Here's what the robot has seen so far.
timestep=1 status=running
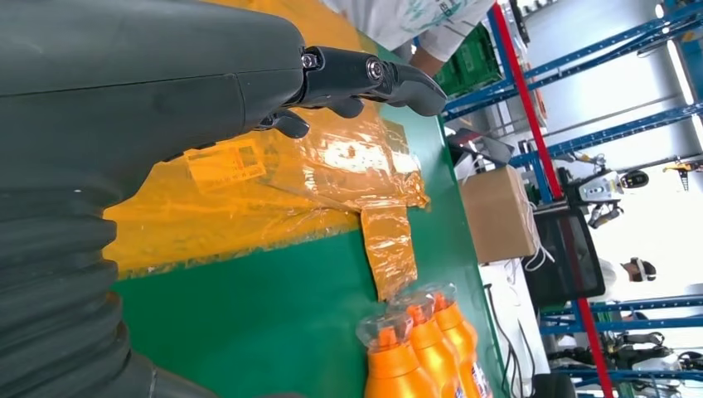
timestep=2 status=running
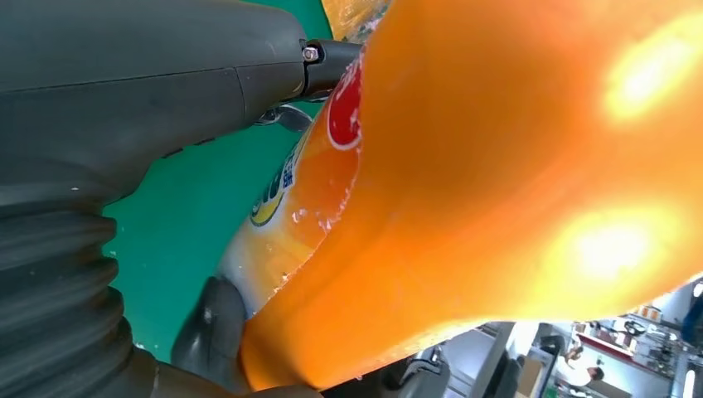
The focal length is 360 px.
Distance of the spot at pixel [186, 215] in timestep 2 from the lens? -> around 28.5 cm
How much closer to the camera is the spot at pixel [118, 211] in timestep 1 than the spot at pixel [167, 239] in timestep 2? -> 6.0 cm
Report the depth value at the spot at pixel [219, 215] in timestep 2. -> around 30.6 cm
